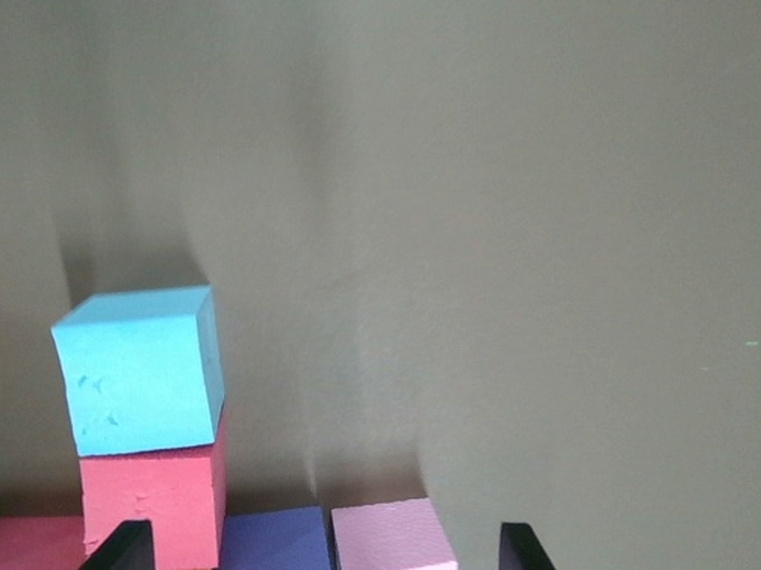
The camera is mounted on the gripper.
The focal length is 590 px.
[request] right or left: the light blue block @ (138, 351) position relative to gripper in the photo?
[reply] Left
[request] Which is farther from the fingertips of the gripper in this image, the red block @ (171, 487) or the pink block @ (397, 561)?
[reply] The pink block
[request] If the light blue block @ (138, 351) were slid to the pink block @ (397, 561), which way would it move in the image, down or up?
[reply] Down
